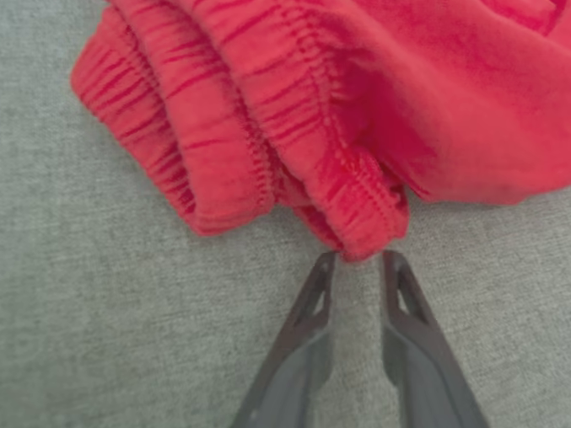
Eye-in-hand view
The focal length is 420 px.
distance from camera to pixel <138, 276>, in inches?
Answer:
4.0 inches
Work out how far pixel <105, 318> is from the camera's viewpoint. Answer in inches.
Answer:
3.8 inches
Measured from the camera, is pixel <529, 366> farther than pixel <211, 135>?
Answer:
yes
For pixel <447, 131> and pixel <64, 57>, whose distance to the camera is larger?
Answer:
pixel <64, 57>
